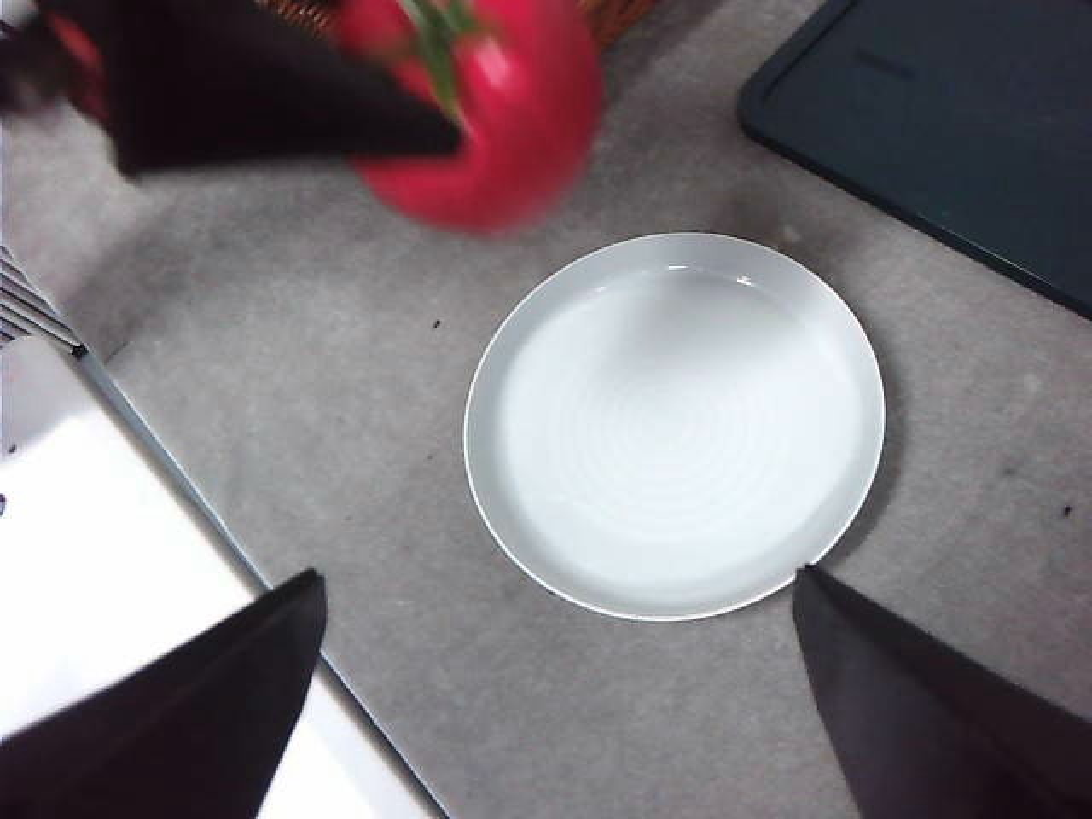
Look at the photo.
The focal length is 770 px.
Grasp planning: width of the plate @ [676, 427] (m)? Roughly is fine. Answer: It measures about 0.18 meters.
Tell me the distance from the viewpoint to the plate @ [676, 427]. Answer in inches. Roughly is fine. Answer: That's 14 inches.
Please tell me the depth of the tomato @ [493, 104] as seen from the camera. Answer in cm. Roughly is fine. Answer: Roughly 19 centimeters.
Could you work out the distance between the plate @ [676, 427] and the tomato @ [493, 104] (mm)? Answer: Straight line: 197 millimeters.
